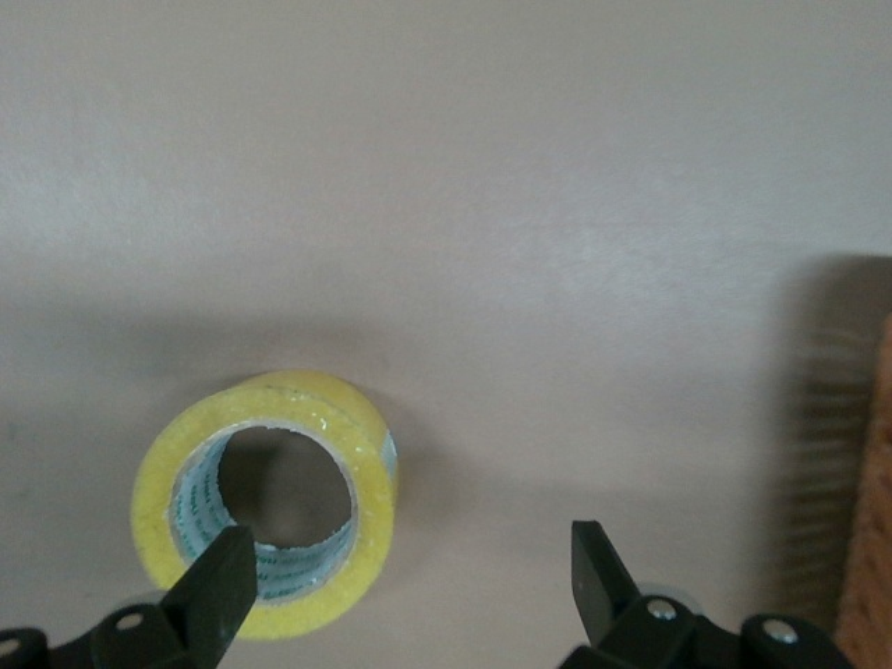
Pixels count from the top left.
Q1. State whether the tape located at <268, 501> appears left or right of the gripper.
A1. Left

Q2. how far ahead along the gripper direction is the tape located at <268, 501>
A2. 94 millimeters

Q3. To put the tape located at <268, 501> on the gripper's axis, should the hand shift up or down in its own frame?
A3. Down

